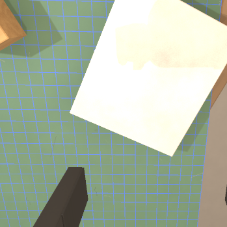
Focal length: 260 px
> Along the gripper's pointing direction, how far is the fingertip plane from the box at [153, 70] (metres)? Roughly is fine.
0.18 meters.
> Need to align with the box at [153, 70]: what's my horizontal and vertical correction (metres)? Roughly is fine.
0.00 meters left and 0.01 meters up should do it.
